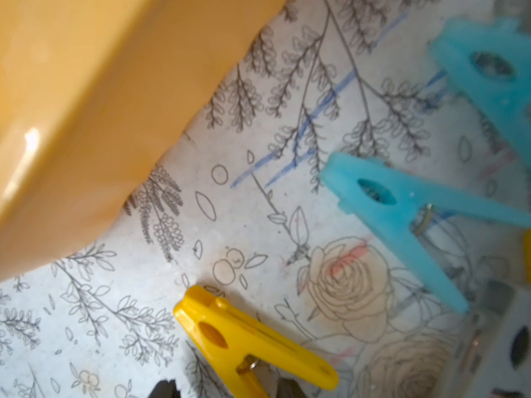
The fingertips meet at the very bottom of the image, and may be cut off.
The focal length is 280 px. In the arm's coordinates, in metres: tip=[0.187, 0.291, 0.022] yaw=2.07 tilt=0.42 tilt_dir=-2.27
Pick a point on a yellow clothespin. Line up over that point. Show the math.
Yellow clothespin: pixel (233, 340)
Spot straight below the gripper: (229, 388)
Error right in the picture ≈ 0.002 m
Error up in the picture ≈ 0.017 m
Picture right, in the arm's axes = (cos(yaw), sin(yaw)) = (cos(2.07), sin(2.07)) = (-0.479, 0.878)
Picture up, in the arm's axes = (-sin(yaw), cos(yaw)) = (-0.878, -0.479)
Move = error right × picture right + error up × picture up = 0.002 × (-0.479, 0.878) + 0.017 × (-0.878, -0.479) = (-0.016, -0.006) m
Goal = tip + move = (0.187, 0.291) + (-0.016, -0.006) = (0.171, 0.285) m
Distance to move = √((-0.016)² + (-0.006)²) = 0.017 m
Lined up before moving (within 0.02 m)? 0.017 < 0.02, so yes
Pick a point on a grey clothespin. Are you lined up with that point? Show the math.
Grey clothespin: pixel (497, 366)
Spot straight below the gripper: (229, 388)
Error right in the picture ≈ 0.076 m
Error up in the picture ≈ 0.018 m
Picture right, in the arm's axes = (cos(yaw), sin(yaw)) = (cos(2.07), sin(2.07)) = (-0.479, 0.878)
Picture up, in the arm's axes = (-sin(yaw), cos(yaw)) = (-0.878, -0.479)
Move = error right × picture right + error up × picture up = 0.076 × (-0.479, 0.878) + 0.018 × (-0.878, -0.479) = (-0.052, 0.058) m
Goal = tip + move = (0.187, 0.291) + (-0.052, 0.058) = (0.135, 0.349) m
Distance to move = √((-0.052)² + 0.058²) = 0.078 m
Lined up (within 0.02 m)? 0.078 ≥ 0.02, so no
